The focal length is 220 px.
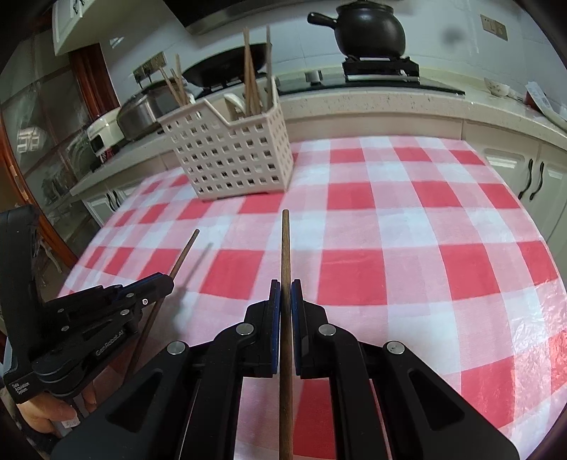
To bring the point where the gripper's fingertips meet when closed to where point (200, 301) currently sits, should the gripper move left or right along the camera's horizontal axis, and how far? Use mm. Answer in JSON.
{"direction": "left", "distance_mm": 80}

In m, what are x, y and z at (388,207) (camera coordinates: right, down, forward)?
(0.113, -0.029, 0.220)

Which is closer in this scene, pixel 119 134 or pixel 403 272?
pixel 403 272

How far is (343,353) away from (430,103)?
0.415 meters

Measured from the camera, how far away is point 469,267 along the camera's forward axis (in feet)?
0.460

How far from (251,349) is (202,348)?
1.9 cm

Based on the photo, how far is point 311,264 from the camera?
0.191m

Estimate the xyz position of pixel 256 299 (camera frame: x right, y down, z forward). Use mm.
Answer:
(-24, 55, 177)

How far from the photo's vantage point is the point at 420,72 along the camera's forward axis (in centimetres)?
59.0

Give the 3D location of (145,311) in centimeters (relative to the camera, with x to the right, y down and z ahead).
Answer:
(-14.7, 8.2, 18.6)

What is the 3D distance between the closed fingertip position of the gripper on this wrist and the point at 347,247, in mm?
90

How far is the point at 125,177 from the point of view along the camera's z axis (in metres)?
0.578

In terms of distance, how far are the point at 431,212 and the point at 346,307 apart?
14.4 cm

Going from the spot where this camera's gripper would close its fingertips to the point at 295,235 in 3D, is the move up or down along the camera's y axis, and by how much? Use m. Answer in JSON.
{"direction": "up", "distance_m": 0.035}

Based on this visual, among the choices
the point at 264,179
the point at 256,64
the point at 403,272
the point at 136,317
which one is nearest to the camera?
the point at 136,317

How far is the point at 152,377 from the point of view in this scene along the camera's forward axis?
0.047 m

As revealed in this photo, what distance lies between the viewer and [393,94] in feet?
0.929

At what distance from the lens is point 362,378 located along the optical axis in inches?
2.01

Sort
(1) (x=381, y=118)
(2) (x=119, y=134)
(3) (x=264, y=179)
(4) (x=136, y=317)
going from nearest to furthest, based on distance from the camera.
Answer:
1. (4) (x=136, y=317)
2. (3) (x=264, y=179)
3. (1) (x=381, y=118)
4. (2) (x=119, y=134)

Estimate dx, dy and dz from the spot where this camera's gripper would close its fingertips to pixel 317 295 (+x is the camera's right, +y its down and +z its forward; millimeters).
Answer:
(25, 12, 38)

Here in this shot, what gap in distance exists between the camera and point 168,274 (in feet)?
0.735

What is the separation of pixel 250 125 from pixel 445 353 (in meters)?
0.280

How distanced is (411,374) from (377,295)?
0.107m

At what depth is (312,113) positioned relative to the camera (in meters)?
0.346

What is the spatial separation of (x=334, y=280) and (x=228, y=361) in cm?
12.8

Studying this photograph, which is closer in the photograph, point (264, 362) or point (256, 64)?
point (264, 362)

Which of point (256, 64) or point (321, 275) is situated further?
point (256, 64)
